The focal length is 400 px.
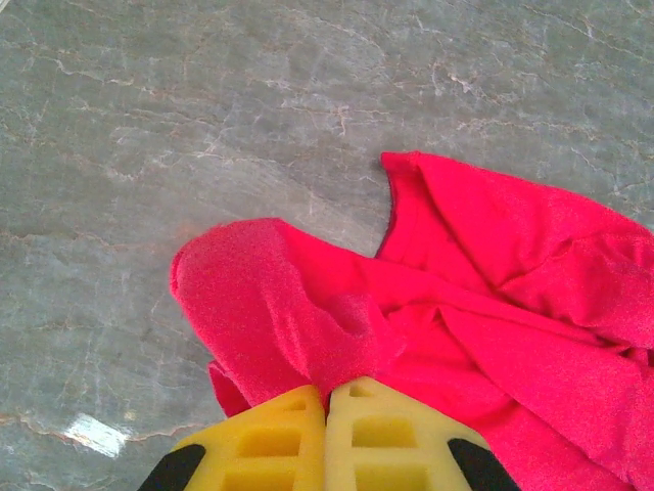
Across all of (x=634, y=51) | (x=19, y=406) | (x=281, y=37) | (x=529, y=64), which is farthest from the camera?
(x=634, y=51)

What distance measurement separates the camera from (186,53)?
0.28m

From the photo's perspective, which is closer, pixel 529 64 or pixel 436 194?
pixel 436 194

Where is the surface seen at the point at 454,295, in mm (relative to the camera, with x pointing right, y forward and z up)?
(97, 294, -36)

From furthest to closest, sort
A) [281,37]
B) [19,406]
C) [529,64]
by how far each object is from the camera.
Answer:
[529,64], [281,37], [19,406]

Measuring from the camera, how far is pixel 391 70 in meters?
0.31

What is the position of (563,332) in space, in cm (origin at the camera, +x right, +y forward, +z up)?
(18.4, 30.4, -6.6)

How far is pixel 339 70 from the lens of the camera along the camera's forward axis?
30.2cm

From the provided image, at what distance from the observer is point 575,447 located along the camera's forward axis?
0.31m

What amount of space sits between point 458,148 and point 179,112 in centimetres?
21.3

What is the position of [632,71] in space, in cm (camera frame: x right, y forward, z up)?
(28.0, 36.0, 15.8)

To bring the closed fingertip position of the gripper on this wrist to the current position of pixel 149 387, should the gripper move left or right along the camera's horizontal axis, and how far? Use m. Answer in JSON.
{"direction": "left", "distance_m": 0.116}

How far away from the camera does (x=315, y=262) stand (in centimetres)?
27.4

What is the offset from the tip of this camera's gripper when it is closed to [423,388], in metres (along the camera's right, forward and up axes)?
(0.071, 0.192, -0.066)

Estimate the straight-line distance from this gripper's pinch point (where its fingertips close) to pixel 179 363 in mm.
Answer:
207

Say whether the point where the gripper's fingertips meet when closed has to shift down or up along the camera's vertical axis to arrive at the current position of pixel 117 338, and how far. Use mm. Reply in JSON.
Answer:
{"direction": "down", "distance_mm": 26}

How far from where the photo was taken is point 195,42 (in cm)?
28.1

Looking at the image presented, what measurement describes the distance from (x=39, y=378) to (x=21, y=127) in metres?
0.16

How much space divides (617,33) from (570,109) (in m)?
0.09

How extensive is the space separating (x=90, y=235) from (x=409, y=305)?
0.22 metres

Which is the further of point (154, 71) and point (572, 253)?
point (572, 253)

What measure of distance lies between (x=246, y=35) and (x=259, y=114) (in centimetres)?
5.8

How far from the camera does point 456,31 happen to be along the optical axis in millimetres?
325

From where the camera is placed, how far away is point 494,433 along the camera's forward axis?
11.68 inches

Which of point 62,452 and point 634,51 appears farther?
point 634,51

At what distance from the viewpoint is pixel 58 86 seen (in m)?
0.26

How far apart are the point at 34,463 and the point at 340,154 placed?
287 millimetres
